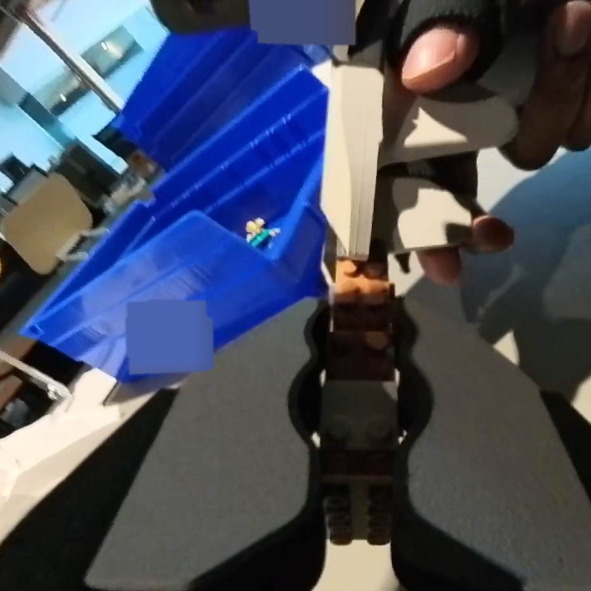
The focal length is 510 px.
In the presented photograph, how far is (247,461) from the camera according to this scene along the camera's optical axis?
0.079m

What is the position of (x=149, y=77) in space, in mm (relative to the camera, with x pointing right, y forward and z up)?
(-182, 738, 280)

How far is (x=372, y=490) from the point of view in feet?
0.333

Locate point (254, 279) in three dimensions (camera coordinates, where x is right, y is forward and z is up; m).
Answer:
(-0.024, 0.356, 0.009)

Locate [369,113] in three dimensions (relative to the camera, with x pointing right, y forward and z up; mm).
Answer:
(23, 154, 52)

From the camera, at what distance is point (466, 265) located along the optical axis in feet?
0.899

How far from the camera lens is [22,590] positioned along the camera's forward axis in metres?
0.063

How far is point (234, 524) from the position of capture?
6.8cm

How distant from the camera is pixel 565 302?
20.5cm

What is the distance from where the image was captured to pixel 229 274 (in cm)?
35.9

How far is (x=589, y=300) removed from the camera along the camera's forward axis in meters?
0.197

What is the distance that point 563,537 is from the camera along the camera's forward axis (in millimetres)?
61
